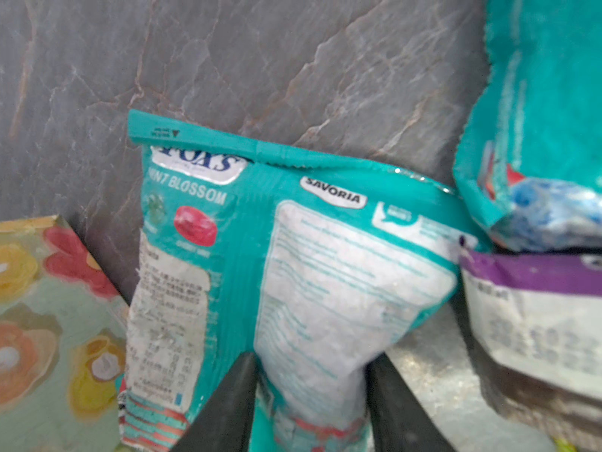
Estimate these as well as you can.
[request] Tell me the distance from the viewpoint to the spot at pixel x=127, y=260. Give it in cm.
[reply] It's roughly 16.2 cm from the lens.
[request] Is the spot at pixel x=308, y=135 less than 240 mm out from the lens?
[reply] Yes
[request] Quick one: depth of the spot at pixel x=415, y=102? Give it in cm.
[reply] Depth: 8.7 cm.
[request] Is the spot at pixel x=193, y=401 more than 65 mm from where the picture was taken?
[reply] Yes
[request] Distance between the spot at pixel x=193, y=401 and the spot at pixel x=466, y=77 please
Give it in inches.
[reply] roughly 5.7 in
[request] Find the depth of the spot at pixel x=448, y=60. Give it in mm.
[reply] The camera is 81 mm from the spot at pixel x=448, y=60.
